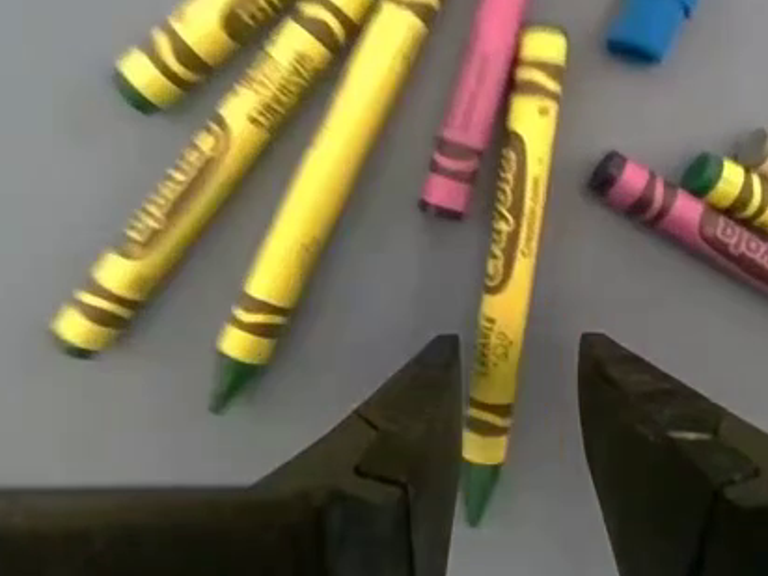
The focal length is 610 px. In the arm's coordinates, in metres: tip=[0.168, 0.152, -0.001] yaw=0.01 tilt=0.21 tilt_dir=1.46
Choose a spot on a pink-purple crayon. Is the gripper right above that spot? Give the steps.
Pink-purple crayon: pixel (463, 140)
Where the gripper would land: (526, 360)
Gap right in the picture ≈ -0.011 m
Gap up in the picture ≈ 0.039 m
Picture right, in the arm's axes = (cos(yaw), sin(yaw)) = (cos(0.01), sin(0.01)) = (1.000, 0.010)
Picture up, in the arm's axes = (-sin(yaw), cos(yaw)) = (-0.010, 1.000)
Move = gap right × picture right + gap up × picture up = -0.011 × (1.000, 0.010) + 0.039 × (-0.010, 1.000) = (-0.011, 0.039) m
Goal = tip + move = (0.168, 0.152) + (-0.011, 0.039) = (0.157, 0.191) m
Distance to move = √((-0.011)² + 0.039²) = 0.041 m
Lined up (within 0.02 m)? 0.041 ≥ 0.02, so no
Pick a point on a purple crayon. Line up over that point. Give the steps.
Purple crayon: pixel (632, 189)
Where the gripper would land: (526, 360)
Gap right in the picture ≈ 0.018 m
Gap up in the picture ≈ 0.031 m
Picture right, in the arm's axes = (cos(yaw), sin(yaw)) = (cos(0.01), sin(0.01)) = (1.000, 0.010)
Picture up, in the arm's axes = (-sin(yaw), cos(yaw)) = (-0.010, 1.000)
Move = gap right × picture right + gap up × picture up = 0.018 × (1.000, 0.010) + 0.031 × (-0.010, 1.000) = (0.018, 0.031) m
Goal = tip + move = (0.168, 0.152) + (0.018, 0.031) = (0.186, 0.183) m
Distance to move = √(0.018² + 0.031²) = 0.036 m
Lined up to begin with (within 0.02 m)? 0.036 ≥ 0.02, so no
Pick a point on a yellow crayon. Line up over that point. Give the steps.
Yellow crayon: pixel (761, 204)
Where the gripper would land: (526, 360)
Gap right in the picture ≈ 0.042 m
Gap up in the picture ≈ 0.029 m
Picture right, in the arm's axes = (cos(yaw), sin(yaw)) = (cos(0.01), sin(0.01)) = (1.000, 0.010)
Picture up, in the arm's axes = (-sin(yaw), cos(yaw)) = (-0.010, 1.000)
Move = gap right × picture right + gap up × picture up = 0.042 × (1.000, 0.010) + 0.029 × (-0.010, 1.000) = (0.042, 0.029) m
Goal = tip + move = (0.168, 0.152) + (0.042, 0.029) = (0.210, 0.181) m
Distance to move = √(0.042² + 0.029²) = 0.051 m
Lined up to begin with (within 0.02 m)? 0.051 ≥ 0.02, so no
